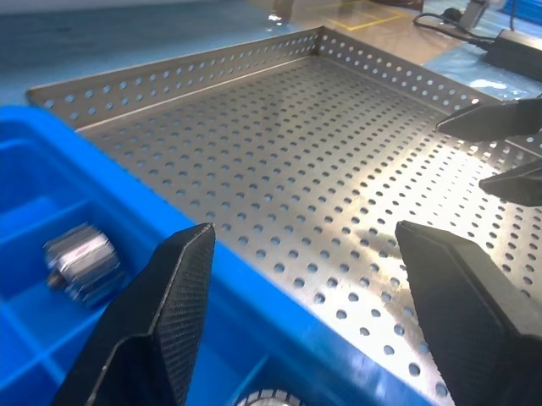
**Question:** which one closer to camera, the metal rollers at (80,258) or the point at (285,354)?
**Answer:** The point at (285,354)

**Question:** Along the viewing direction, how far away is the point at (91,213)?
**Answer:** 17 cm

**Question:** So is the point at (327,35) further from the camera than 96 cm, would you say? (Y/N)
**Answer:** N

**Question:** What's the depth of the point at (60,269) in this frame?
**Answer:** 15 cm

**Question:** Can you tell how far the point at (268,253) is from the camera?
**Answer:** 21 cm

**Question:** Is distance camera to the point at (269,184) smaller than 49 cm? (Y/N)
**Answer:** Y

